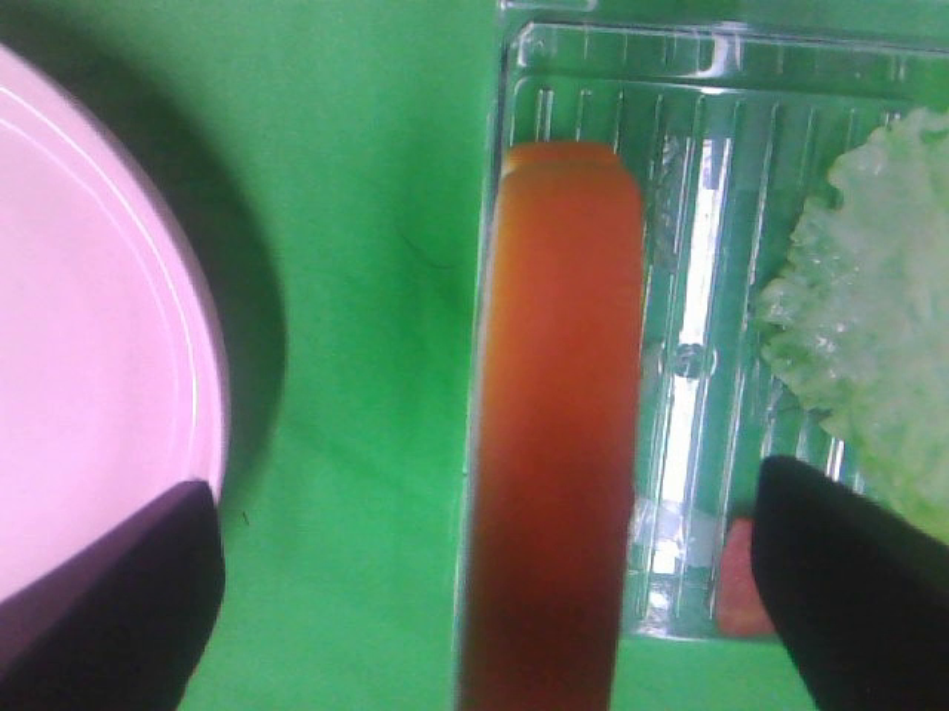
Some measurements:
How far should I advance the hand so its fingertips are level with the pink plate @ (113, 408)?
Approx. 9.1 cm.

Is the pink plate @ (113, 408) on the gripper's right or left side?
Going by the photo, left.

